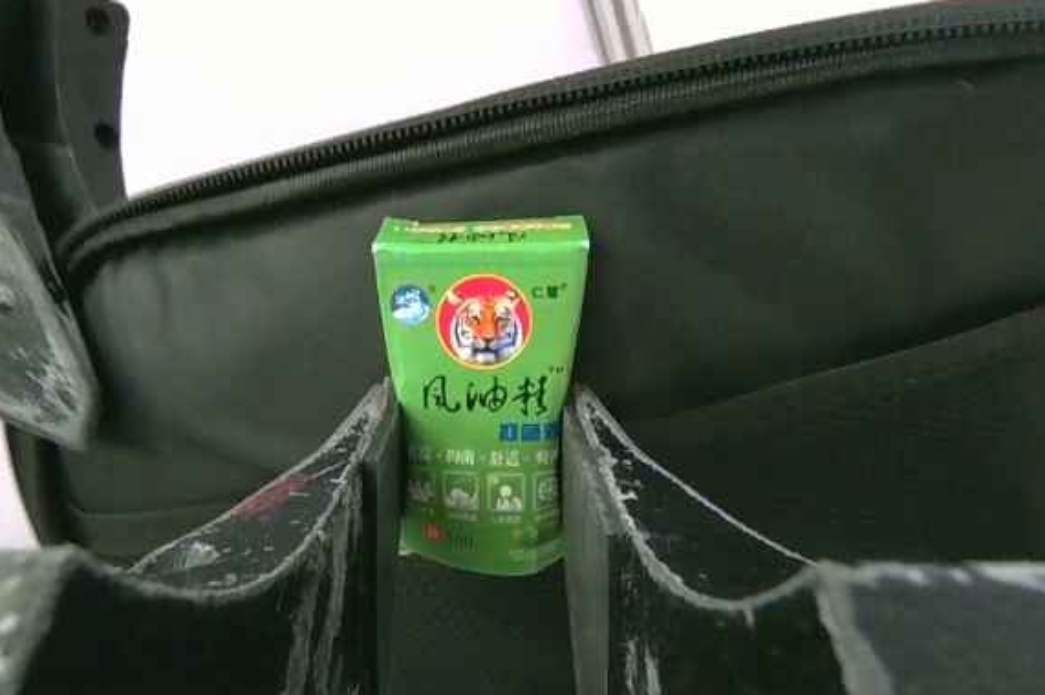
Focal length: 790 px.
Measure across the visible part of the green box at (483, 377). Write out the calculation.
Physical span ≈ 6.1 cm
Edge pixels: (480, 222), (488, 573)
Apparent span = sqrt((488 - 480)^2 + (573 - 222)^2) = 351 px
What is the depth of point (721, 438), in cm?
14.9
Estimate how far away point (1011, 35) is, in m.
0.115
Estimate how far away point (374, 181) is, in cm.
14.2
